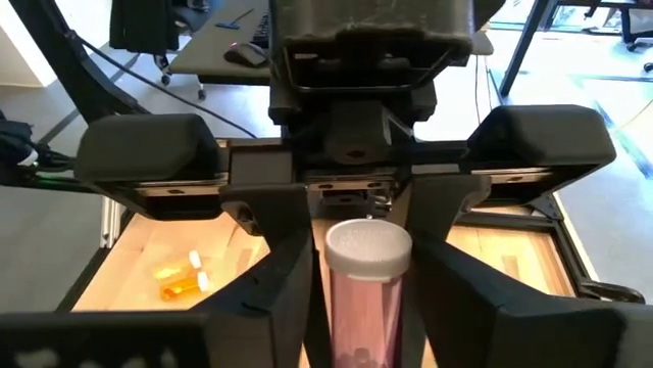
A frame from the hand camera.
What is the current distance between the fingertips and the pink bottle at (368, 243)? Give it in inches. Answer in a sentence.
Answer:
Measured at the fingertips, my distance to the pink bottle at (368, 243) is 0.5 in.
